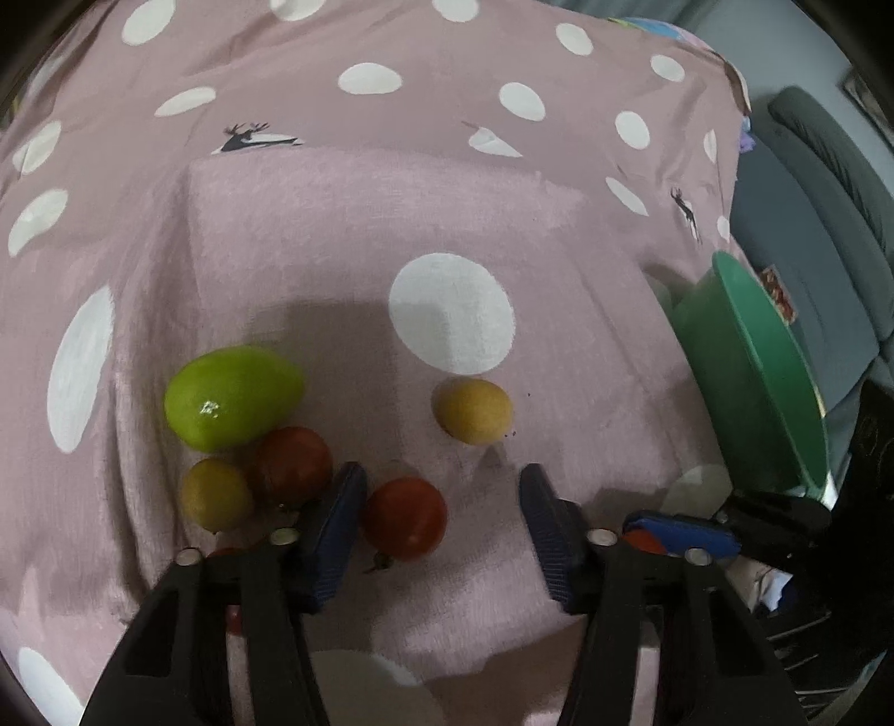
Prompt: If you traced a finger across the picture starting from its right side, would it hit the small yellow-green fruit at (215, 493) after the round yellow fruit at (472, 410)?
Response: Yes.

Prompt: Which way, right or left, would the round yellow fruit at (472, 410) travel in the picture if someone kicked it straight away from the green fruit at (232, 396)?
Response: Right.

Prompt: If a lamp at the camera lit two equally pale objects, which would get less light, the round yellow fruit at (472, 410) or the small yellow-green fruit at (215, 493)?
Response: The round yellow fruit.

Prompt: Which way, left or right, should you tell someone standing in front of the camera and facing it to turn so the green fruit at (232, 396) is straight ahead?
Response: Right.

